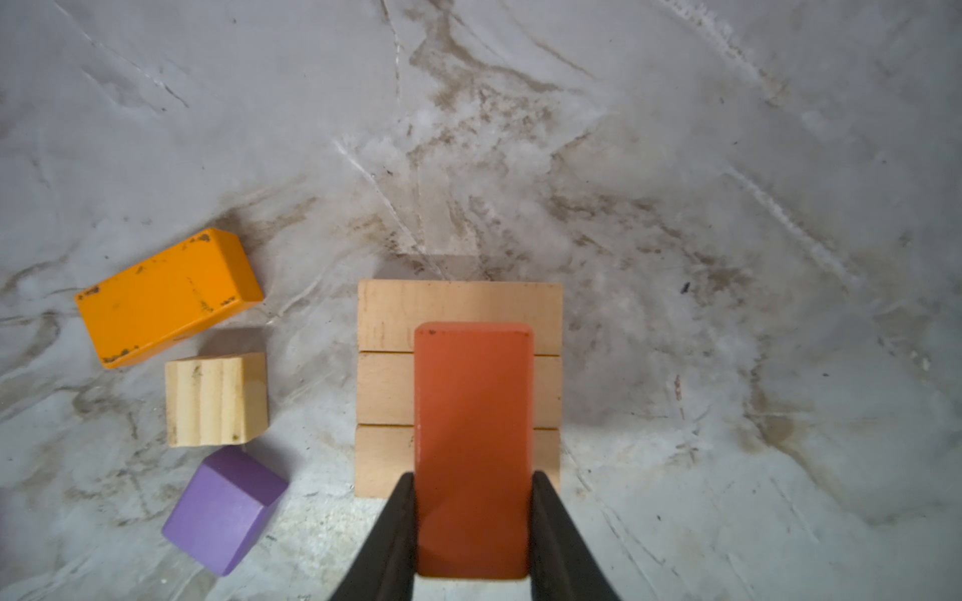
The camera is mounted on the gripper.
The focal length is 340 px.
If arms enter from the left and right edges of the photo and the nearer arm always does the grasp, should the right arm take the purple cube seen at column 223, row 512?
no
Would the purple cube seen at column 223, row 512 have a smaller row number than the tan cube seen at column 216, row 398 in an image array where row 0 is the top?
no
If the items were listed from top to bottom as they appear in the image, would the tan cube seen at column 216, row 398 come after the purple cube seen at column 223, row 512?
no
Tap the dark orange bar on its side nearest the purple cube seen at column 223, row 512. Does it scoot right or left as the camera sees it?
right
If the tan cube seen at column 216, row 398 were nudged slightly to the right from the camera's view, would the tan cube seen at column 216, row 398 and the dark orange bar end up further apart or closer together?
closer together
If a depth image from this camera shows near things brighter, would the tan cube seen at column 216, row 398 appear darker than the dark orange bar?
yes
